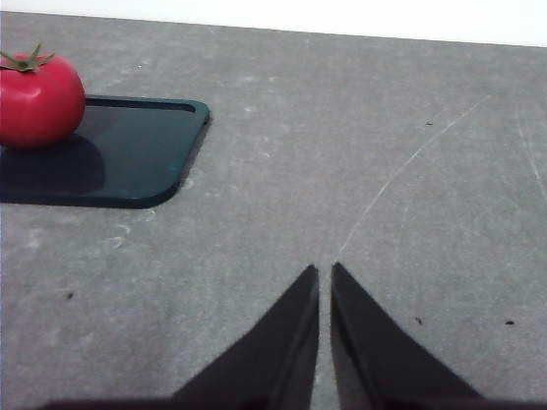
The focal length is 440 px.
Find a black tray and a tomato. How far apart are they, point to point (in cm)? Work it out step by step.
Black tray: pixel (125, 156), depth ≈ 36.0 cm
Tomato: pixel (42, 94), depth ≈ 33.1 cm
Difference in the image plane ≈ 6.6 cm
Depth difference = 36.0 - 33.1 = 2.9 cm
Distance = √(difference in the image plane² + depth difference²) = √(6.6² + 2.9²) = 7.2 cm
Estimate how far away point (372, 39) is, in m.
0.686
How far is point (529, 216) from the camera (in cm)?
34.2
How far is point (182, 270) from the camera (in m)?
0.272
